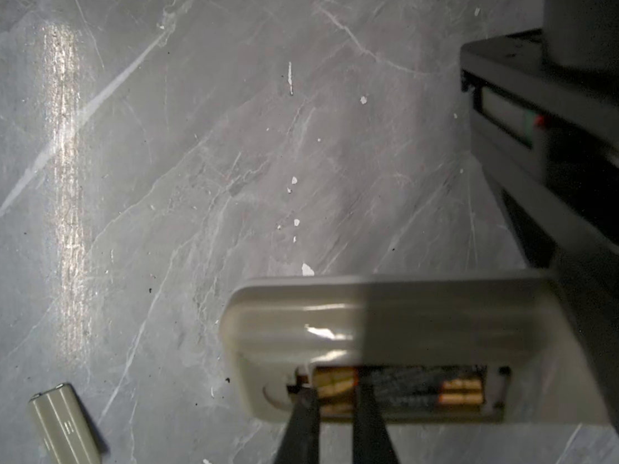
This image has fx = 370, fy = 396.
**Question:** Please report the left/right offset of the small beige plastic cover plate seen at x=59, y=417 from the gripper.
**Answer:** 17.2 cm to the left

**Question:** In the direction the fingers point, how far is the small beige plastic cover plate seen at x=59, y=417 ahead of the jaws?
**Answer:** 8.9 cm

